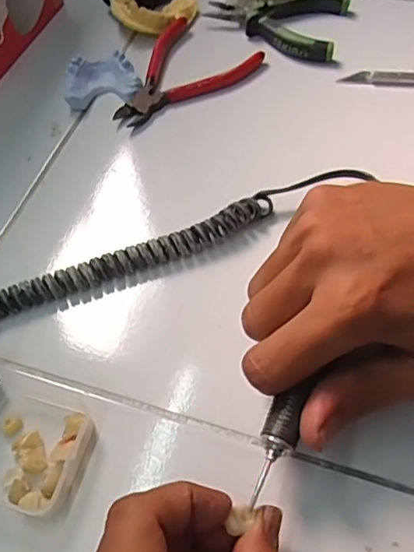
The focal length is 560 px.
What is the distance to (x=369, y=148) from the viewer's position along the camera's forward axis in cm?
43.4

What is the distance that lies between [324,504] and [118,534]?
10.6 cm

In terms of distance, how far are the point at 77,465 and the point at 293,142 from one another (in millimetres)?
290

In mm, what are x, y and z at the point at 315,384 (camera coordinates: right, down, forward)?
(48, 48, 254)

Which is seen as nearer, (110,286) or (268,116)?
(110,286)

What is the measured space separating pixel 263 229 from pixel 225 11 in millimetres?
222

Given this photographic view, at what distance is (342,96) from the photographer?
1.385 ft

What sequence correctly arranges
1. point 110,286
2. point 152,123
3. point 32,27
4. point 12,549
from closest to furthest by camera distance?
point 12,549, point 110,286, point 152,123, point 32,27

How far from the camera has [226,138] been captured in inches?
17.32

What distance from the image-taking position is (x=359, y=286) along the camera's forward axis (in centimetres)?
23.5

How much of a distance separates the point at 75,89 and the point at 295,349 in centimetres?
27.8

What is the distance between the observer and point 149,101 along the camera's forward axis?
16.00 inches

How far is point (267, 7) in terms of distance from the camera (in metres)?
0.458

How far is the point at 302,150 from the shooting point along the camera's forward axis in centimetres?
44.2

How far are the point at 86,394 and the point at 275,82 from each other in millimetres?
273

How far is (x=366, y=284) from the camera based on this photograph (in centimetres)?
23.5

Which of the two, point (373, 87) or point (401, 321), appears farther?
point (373, 87)

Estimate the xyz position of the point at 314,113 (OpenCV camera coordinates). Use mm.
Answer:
(82, -125, 429)

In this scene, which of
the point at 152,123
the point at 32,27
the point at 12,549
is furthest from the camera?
the point at 32,27

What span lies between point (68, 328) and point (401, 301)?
0.184m

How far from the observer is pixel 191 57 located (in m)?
0.478

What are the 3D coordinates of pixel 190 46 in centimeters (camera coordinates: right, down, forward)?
(-1.4, -19.6, 47.2)
